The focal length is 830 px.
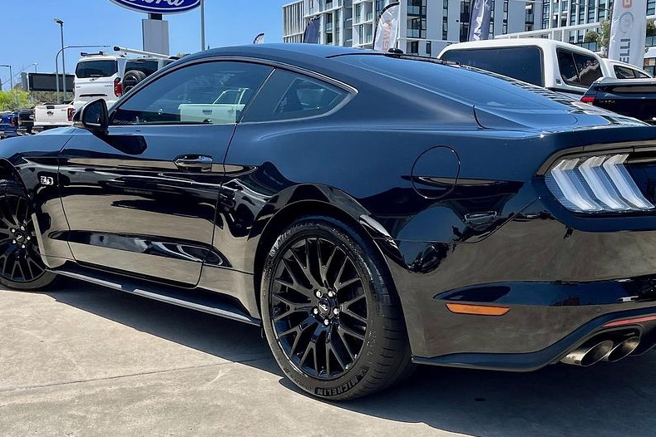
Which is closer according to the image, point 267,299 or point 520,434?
point 520,434

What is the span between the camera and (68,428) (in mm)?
3032

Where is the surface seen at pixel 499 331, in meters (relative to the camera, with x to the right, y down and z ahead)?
(0.59, 0.39, 2.80)

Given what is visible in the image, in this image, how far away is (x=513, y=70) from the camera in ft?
32.3

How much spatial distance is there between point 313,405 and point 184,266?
3.32 ft

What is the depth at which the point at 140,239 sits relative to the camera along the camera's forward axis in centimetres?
415

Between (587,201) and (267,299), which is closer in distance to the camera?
(587,201)

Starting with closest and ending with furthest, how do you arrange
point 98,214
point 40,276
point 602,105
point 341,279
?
1. point 341,279
2. point 98,214
3. point 40,276
4. point 602,105

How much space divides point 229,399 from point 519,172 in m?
1.49

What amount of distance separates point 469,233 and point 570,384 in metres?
1.09

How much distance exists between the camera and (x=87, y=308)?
4914 millimetres

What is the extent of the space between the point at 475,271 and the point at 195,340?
1903mm

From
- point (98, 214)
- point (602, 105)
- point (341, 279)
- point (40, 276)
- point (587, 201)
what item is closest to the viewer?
point (587, 201)

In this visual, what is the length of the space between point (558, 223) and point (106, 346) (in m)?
2.41

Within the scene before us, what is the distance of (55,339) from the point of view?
166 inches

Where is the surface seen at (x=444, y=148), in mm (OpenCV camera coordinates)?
(412, -249, 2926)

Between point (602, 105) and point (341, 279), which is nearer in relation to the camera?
point (341, 279)

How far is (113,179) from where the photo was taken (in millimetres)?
4328

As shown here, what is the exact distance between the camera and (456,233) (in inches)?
111

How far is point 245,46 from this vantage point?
160 inches

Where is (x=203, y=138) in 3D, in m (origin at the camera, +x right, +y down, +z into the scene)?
(-0.57, -0.37, 3.87)

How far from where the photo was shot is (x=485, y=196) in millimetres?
2771

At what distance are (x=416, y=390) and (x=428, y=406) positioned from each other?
0.21 metres
